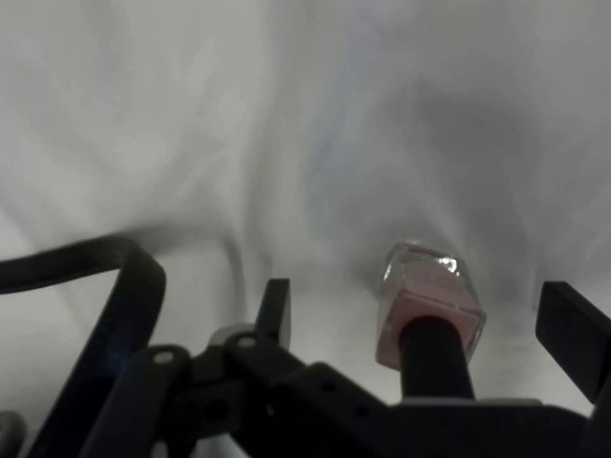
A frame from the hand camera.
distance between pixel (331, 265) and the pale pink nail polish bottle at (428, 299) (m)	0.05
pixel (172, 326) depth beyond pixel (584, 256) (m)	0.04
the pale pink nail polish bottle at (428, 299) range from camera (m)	0.13
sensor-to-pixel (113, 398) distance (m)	0.10
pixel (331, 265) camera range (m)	0.18
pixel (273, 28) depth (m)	0.16
